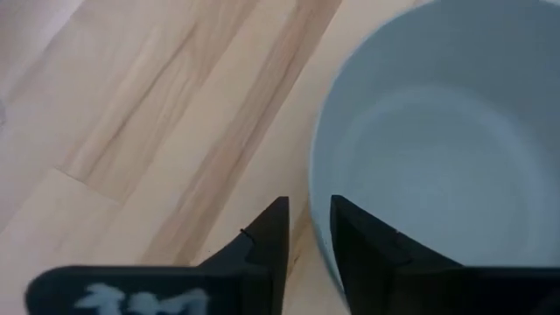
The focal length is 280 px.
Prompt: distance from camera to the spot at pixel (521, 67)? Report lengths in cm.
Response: about 13.9 centimetres

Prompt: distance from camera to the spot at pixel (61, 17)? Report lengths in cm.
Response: about 17.1 centimetres

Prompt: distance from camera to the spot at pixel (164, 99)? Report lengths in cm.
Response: about 16.1 centimetres

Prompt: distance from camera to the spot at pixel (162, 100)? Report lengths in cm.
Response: about 16.1 centimetres

